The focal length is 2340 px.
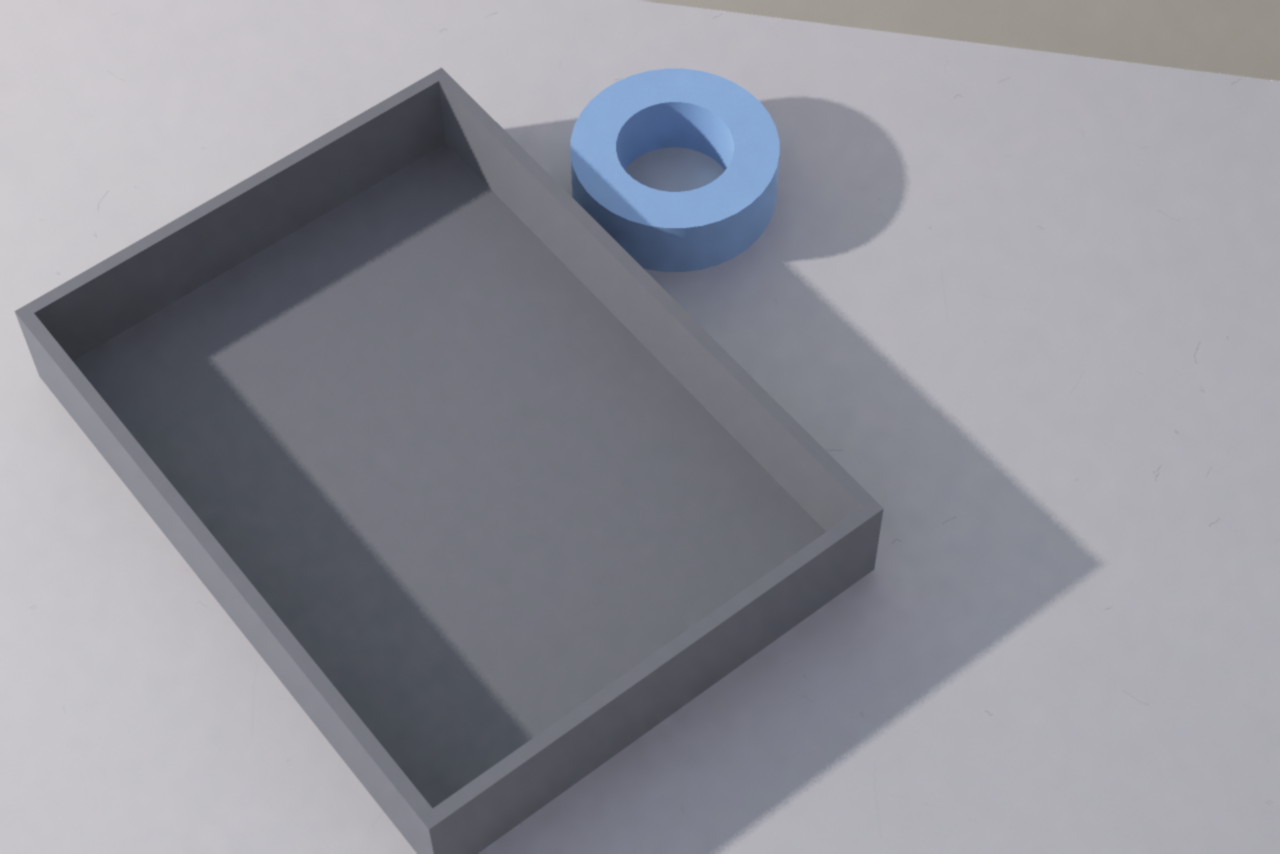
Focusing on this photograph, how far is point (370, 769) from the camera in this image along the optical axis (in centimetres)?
52.9

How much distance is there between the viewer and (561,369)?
0.611 metres

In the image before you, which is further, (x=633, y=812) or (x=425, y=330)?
(x=425, y=330)

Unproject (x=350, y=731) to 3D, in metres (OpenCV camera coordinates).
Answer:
(-0.065, 0.068, 0.524)

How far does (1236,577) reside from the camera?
0.578 m

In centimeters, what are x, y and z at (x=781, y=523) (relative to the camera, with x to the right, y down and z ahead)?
(3.5, 2.4, 58.4)

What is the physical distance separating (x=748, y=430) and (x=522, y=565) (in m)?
0.066

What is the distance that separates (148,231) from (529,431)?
127 millimetres

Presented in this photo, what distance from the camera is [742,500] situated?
0.588 m

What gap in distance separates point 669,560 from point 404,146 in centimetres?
14.7

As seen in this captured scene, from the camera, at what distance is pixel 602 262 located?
0.607m

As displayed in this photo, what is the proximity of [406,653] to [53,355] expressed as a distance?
11.7cm

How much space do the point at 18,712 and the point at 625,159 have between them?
0.730 feet

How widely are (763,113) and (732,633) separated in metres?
0.162

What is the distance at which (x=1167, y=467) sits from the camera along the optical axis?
0.596 m

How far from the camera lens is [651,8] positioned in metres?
0.687

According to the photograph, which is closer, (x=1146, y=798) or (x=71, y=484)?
(x=1146, y=798)

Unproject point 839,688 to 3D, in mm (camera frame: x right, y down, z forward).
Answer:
(48, 63, 562)

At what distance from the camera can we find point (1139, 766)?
0.550 meters

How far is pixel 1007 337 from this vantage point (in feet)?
2.032
